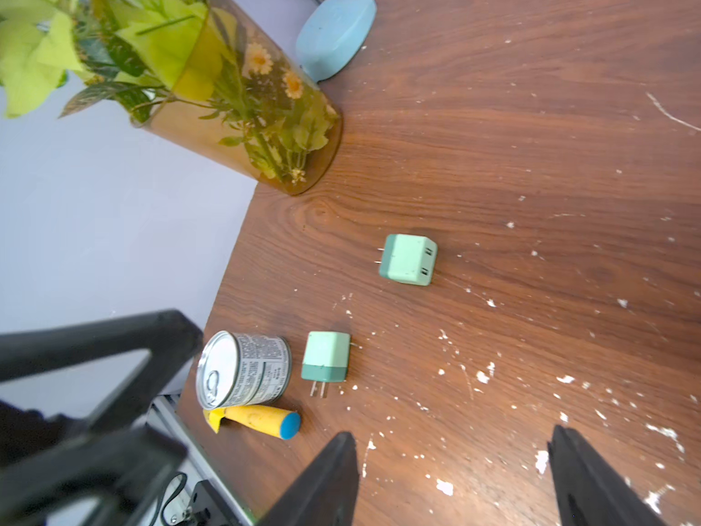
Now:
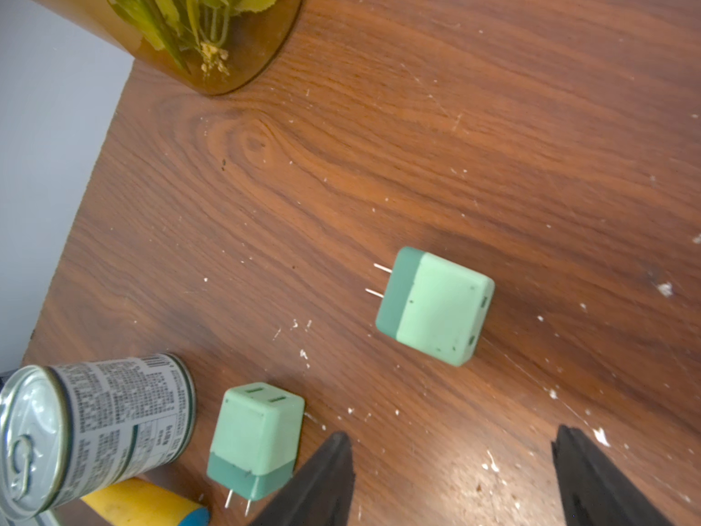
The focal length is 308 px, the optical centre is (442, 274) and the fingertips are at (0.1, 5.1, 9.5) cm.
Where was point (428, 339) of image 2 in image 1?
[401, 272]
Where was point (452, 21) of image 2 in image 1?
[409, 131]
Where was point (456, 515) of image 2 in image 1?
[429, 368]
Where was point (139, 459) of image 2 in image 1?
[265, 383]
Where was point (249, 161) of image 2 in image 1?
[316, 222]
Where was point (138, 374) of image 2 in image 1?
[264, 339]
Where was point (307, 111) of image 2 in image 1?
[345, 189]
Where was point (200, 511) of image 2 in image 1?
[296, 413]
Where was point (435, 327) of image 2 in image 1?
[404, 265]
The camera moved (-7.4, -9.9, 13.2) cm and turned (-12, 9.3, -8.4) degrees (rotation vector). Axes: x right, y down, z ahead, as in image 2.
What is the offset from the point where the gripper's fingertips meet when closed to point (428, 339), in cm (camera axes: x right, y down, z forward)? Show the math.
In image 1: (401, 272)
Lens distortion: small
With the camera's turn undone = (401, 272) rotated by (12, -9.3, 8.4) degrees = (352, 195)
Shift in y = 195 - 339 = -144 px
Pixels from centre = 195 - 274 = -79 px
Depth = (focal length · move down - pixels from centre · move ahead) / shift = (308 · (-9.9) - (-79) · 13.2) / (-144) = (-3049.2 - (-1042.8)) / (-144) = -2006.4 / (-144) = 13.9 cm
Right of the camera ≈ -0.7 cm
Down from the camera ≈ 2.8 cm
From the fingertips = (right, down, depth) - fingertips = (-0.7, 2.8, 13.9) - (0.1, 5.1, 9.5) = (-0.8, -2.3, 4.4) cm
Would the fingertips close on that exact spot? no
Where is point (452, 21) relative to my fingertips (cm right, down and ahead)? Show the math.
In image 1: (409, 131)
Lens distortion: small
With the camera's turn undone = (409, 131) rotated by (12, -9.3, 8.4) degrees = (379, 29)
Shift in x = 379 - 452 = -73 px
Pixels from centre = 379 - 442 = -63 px
Depth = (focal length · move right - pixels from centre · move ahead) / shift = (308 · (-7.4) - (-63) · 13.2) / (-73) = (-2279.2 - (-831.6)) / (-73) = -1447.6 / (-73) = 19.8 cm
Right of the camera ≈ 0.6 cm
Down from the camera ≈ -15.2 cm
From the fingertips = (right, down, depth) - fingertips = (0.6, -15.2, 19.8) - (0.1, 5.1, 9.5) = (0.5, -20.3, 10.3) cm
Would the fingertips close on that exact spot? no
